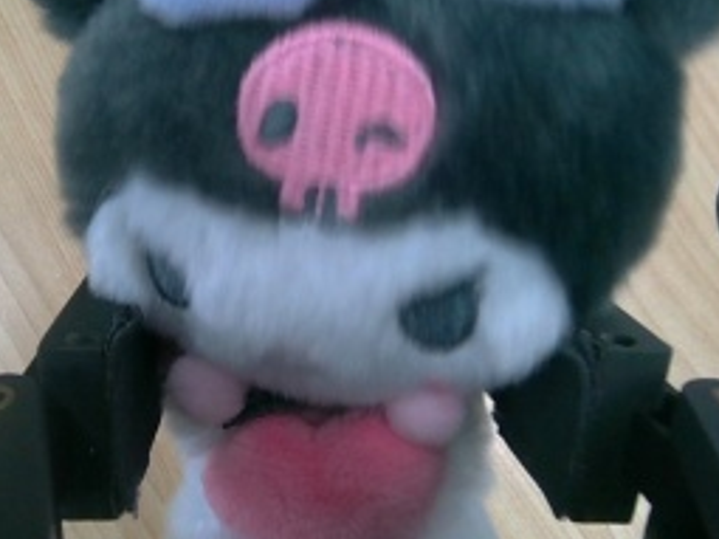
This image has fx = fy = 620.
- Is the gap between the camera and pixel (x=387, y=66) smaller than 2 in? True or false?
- False
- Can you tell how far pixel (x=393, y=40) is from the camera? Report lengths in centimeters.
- I'd estimate 6.5 cm.
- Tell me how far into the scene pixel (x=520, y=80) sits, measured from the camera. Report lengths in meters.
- I'd estimate 0.067 m.
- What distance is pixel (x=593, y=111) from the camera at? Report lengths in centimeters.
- 6.9 cm or so.
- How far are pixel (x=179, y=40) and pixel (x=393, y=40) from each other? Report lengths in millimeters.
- Around 24 mm, point to point.
